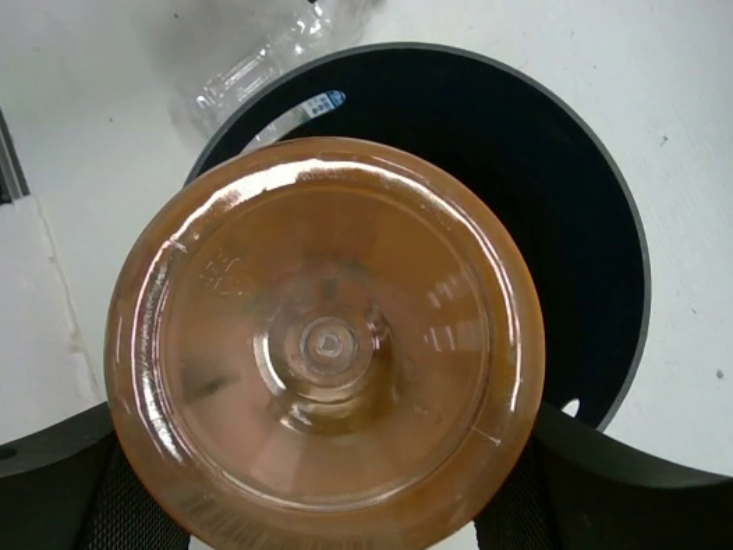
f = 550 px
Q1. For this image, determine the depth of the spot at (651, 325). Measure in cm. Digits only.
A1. 45.6

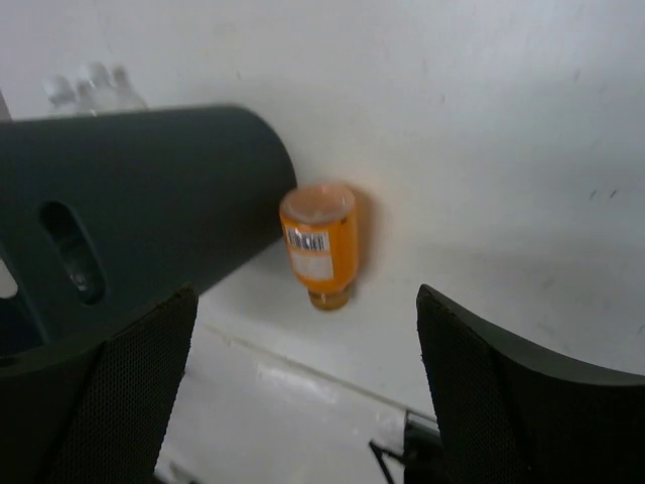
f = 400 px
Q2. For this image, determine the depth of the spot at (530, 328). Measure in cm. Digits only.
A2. 31.3

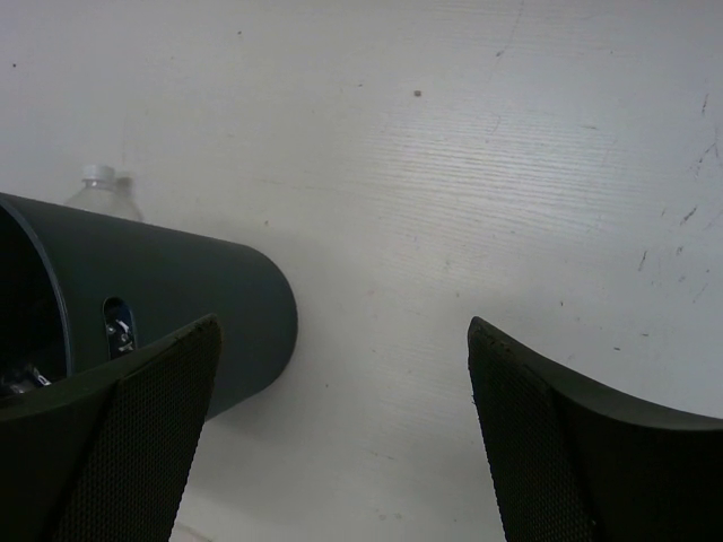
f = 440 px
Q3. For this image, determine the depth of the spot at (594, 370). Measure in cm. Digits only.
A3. 34.0

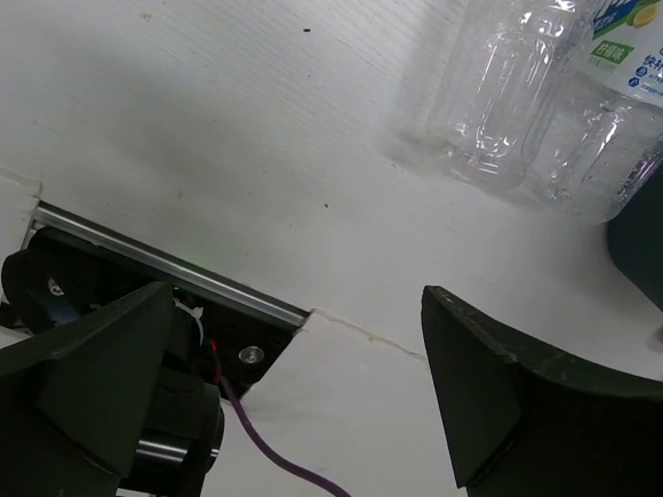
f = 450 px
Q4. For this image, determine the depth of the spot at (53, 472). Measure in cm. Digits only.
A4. 8.2

